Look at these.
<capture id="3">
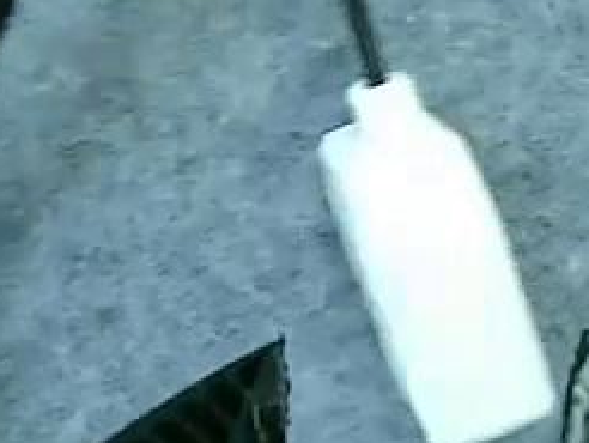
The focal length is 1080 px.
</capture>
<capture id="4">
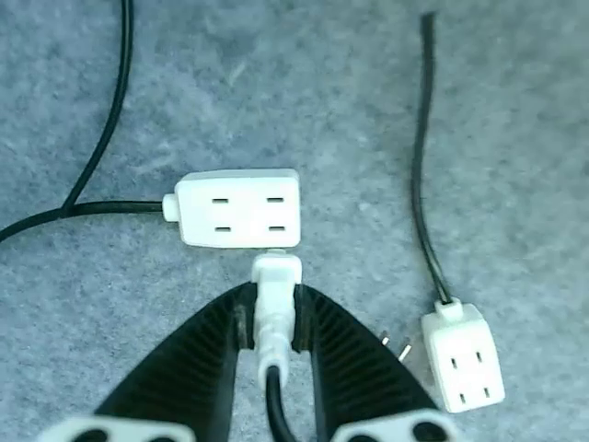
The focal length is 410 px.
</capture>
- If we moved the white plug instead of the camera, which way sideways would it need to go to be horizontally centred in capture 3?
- left
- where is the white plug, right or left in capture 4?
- right
